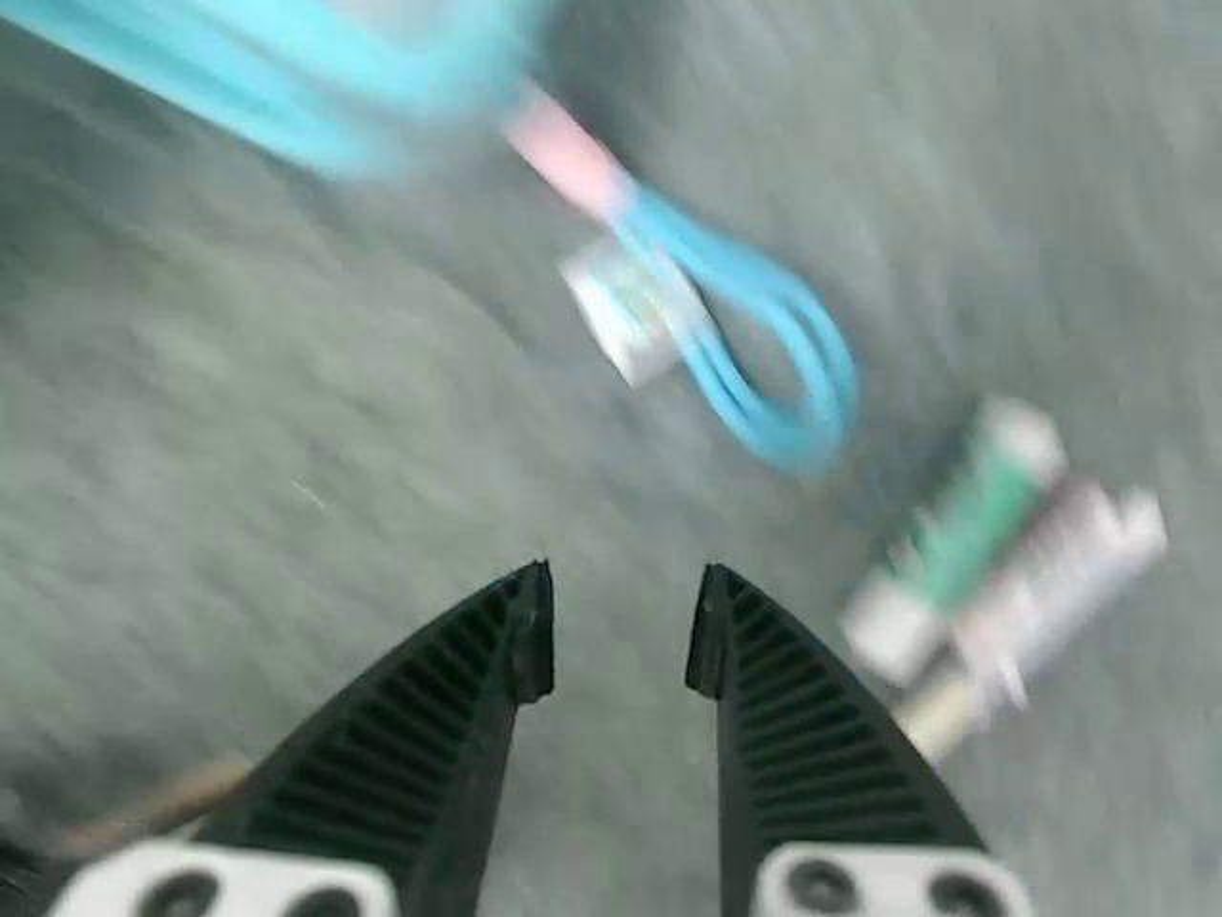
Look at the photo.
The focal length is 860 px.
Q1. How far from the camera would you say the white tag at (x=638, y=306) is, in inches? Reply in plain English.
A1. The white tag at (x=638, y=306) sits 9.2 inches from the camera.

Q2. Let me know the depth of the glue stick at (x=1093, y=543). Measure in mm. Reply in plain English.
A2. The glue stick at (x=1093, y=543) sits 259 millimetres from the camera.

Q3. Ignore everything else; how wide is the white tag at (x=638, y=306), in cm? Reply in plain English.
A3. The white tag at (x=638, y=306) has a width of 3.8 centimetres.

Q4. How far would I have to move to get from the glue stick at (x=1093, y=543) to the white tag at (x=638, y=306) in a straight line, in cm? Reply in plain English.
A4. As the crow flies, the glue stick at (x=1093, y=543) to the white tag at (x=638, y=306) is 15.4 centimetres.

